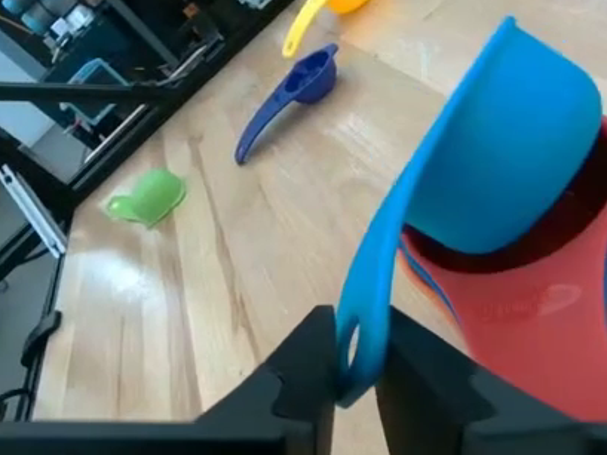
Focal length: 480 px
Question: How far back from the lens is the red cup at (x=524, y=320)? Report lengths in m.
Answer: 0.129 meters from the camera.

Question: What is the depth value of the light blue cup at (x=508, y=148)? Report lengths in m.
Answer: 0.117 meters or so.

Question: Estimate how far from the lens the spot at (x=115, y=12) is. Report lengths in m.
Answer: Estimated at 2.524 meters.

Question: Is it the spot at (x=177, y=214) or the spot at (x=97, y=67) that's farther from the camera?
Answer: The spot at (x=97, y=67), by depth.

